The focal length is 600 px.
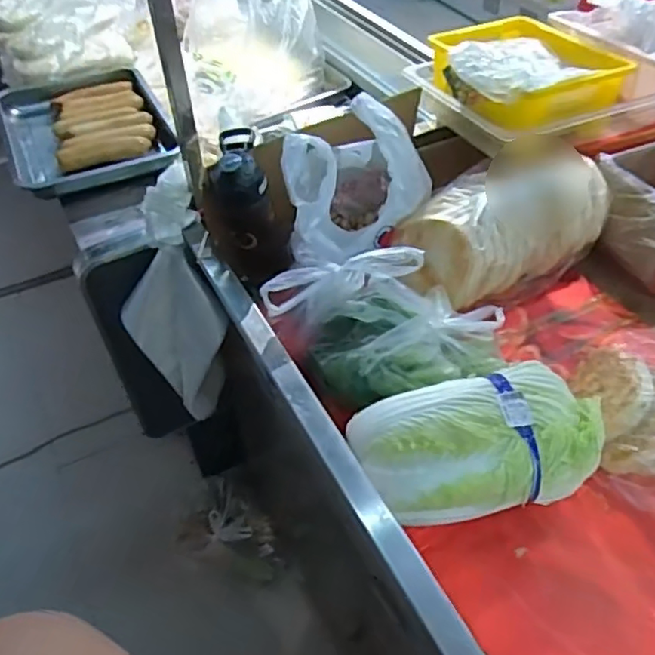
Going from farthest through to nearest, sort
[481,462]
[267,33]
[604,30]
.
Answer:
[267,33], [604,30], [481,462]

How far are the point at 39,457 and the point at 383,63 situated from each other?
4.106 feet

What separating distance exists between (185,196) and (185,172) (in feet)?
0.102

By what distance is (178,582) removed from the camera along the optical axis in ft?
3.507

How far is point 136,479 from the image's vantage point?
3.663 ft

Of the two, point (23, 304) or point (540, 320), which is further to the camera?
point (23, 304)

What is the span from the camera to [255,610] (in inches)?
42.59

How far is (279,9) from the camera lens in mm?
1545

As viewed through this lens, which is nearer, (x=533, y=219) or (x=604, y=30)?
(x=533, y=219)

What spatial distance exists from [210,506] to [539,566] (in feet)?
2.217

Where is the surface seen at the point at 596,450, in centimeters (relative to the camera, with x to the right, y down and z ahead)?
(25.9, 11.8, 57.6)

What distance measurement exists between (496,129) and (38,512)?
99.0cm

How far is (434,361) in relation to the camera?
0.672 metres

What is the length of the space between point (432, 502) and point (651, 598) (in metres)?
0.238

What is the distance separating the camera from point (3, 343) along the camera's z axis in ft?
4.253

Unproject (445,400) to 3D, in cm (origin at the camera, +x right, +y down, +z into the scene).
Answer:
(11.8, 7.3, 59.7)

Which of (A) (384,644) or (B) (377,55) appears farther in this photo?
(B) (377,55)

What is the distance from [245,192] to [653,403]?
0.521m

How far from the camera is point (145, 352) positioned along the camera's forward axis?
850mm

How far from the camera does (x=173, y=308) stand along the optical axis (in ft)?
2.719

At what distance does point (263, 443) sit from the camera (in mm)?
1122

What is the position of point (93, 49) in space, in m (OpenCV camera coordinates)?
(-0.463, -0.551, 1.184)

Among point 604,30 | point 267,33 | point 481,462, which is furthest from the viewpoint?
point 267,33
